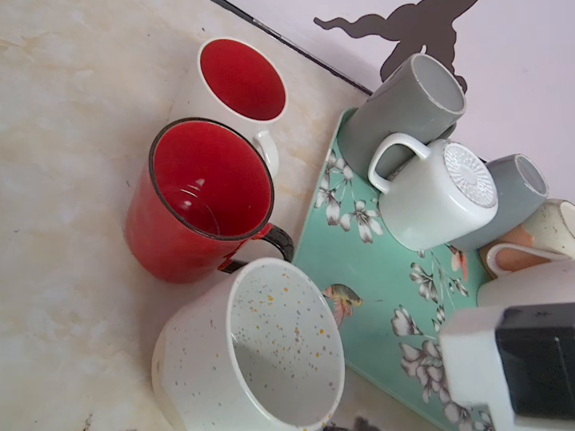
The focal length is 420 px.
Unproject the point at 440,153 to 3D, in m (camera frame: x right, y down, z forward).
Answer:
(0.146, -0.056, 0.425)

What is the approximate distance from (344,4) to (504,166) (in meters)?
0.271

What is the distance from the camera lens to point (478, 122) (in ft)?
2.267

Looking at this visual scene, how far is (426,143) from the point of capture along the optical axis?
0.446 m

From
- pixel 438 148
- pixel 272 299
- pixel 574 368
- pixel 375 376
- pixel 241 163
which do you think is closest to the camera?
pixel 574 368

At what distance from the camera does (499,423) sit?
0.517 feet

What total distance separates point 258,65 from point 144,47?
0.131 m

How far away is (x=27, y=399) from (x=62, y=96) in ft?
0.732

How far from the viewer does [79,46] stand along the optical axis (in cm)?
36.4

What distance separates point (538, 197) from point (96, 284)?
0.438m

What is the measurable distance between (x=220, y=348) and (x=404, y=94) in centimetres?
31.8

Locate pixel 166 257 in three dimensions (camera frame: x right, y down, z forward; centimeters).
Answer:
(-8.3, 2.6, 27.6)

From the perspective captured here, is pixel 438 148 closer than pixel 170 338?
No

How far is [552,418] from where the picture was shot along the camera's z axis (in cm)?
15.0

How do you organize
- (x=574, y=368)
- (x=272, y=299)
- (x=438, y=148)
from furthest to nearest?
(x=438, y=148), (x=272, y=299), (x=574, y=368)

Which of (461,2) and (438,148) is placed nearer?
(438,148)

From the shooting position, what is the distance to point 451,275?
0.497m

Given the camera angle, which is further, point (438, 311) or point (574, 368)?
point (438, 311)

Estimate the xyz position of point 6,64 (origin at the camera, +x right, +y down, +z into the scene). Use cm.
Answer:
(-22.9, -11.6, 31.8)

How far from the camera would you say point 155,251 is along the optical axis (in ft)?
0.911

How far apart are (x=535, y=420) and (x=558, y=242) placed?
39.4cm

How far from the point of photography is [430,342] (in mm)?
429

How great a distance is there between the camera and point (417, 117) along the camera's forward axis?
426 millimetres
